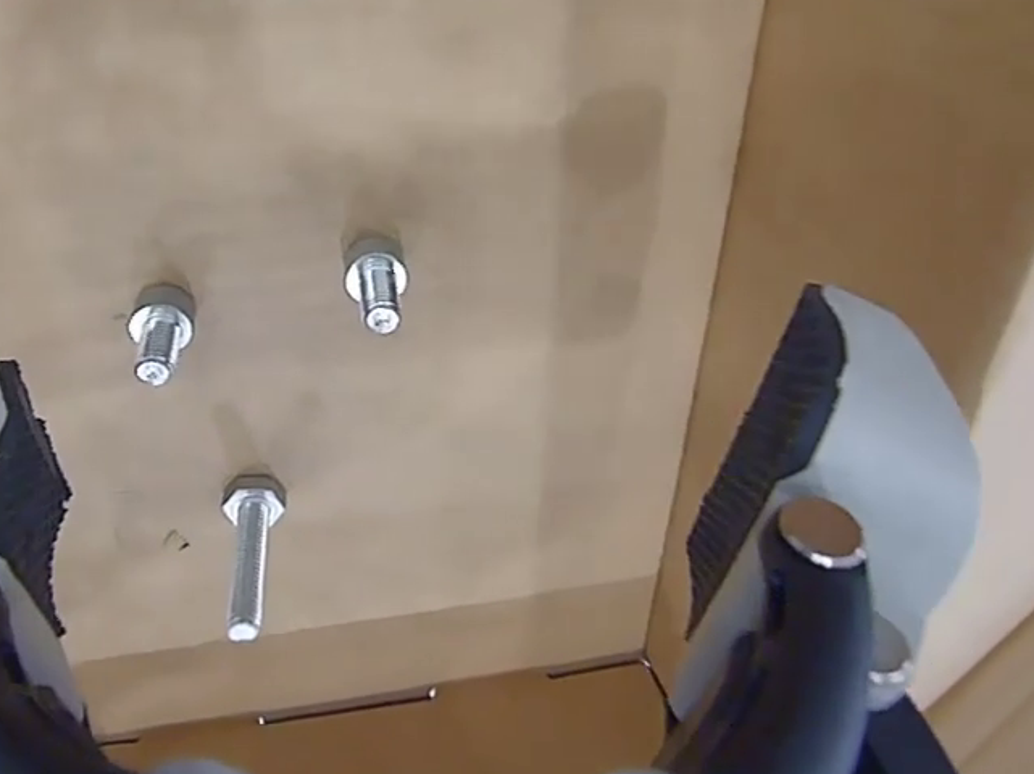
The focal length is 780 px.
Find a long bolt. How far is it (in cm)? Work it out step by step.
Location: (249, 555)
Edge pixels: (253, 474), (253, 640)
Size in the image = 640 - 474 = 166 px
Actual size: about 3.8 cm
Distance from the camera = focal length * actual size / size in the image = 780 * 3.8 / 166 = 17.9 cm
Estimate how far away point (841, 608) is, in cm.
7.3
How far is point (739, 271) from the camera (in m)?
0.164
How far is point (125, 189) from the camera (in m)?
0.144
